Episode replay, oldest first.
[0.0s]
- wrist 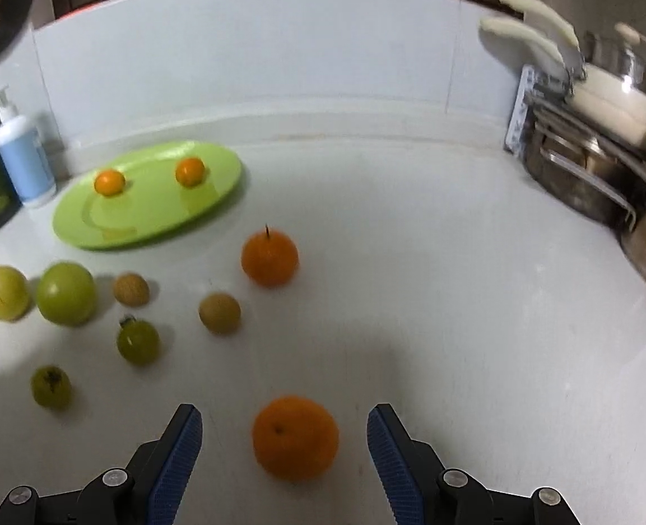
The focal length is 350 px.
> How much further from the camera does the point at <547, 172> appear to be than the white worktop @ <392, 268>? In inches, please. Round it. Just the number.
6
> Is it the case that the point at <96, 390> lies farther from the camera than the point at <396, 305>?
No.
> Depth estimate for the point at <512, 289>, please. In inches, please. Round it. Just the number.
11
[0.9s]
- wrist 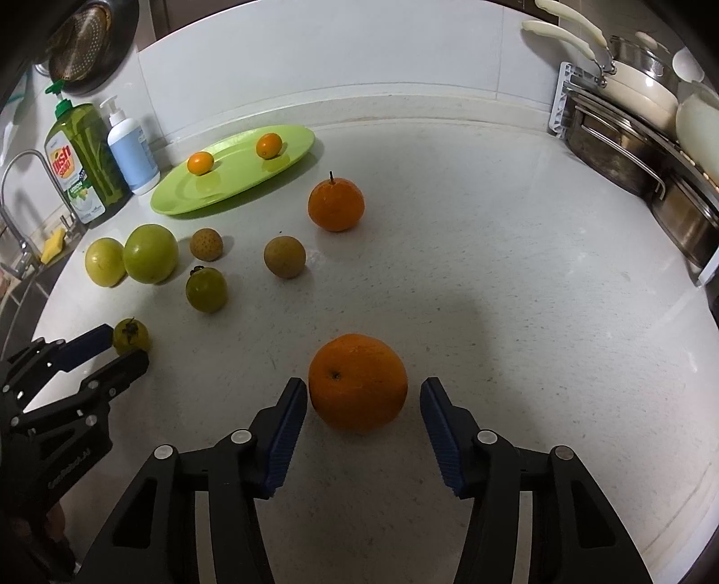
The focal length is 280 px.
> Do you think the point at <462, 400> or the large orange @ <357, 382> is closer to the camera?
large orange @ <357, 382>
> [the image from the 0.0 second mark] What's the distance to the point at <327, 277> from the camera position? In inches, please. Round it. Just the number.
11
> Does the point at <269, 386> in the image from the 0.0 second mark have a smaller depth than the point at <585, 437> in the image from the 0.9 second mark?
No.
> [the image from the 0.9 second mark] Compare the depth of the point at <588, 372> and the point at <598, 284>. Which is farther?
point at <598, 284>
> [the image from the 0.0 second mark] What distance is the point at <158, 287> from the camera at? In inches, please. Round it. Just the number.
10
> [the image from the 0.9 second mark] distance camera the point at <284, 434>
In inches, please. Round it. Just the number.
3
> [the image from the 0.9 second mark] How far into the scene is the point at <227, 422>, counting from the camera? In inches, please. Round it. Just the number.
5
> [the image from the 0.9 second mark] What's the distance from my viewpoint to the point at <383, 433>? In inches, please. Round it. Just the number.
5
